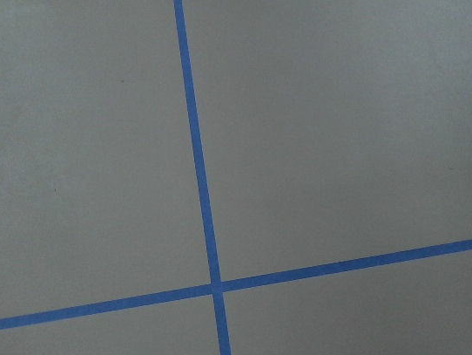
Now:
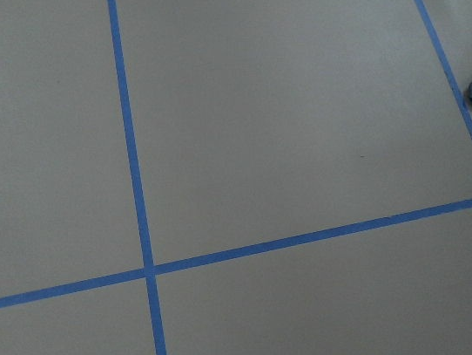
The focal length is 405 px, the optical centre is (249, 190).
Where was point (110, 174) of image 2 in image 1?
[175, 181]
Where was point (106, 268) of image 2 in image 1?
[171, 282]
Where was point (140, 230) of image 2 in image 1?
[207, 243]
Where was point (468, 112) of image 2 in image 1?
out of view
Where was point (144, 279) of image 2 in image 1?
[210, 296]
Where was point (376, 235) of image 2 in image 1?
[467, 258]
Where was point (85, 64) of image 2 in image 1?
[150, 63]
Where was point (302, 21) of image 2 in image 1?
[383, 14]
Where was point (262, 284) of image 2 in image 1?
[338, 308]
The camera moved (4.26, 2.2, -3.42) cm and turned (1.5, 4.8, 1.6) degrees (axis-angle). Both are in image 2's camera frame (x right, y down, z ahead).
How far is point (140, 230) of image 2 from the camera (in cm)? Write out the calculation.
Match in image 1: (207, 243)
Lens distortion: small
Corrected for the turn = (207, 243) rotated by (-1.5, -4.8, -1.6) degrees = (174, 256)
Shift in x = 174 - 140 = 34 px
Pixels from centre = 174 - 249 = -75 px
Depth = (focal length * move right - pixels from centre * move ahead) / shift = (405 * 4.26 - (-75) * (-3.42)) / 34 = (1725.3 - 256.5) / 34 = 1468.8 / 34 = 43.2 cm
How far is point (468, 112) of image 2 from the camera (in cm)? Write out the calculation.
Match in image 1: out of view, so can't triangulate
Estimated depth: about 49.7 cm
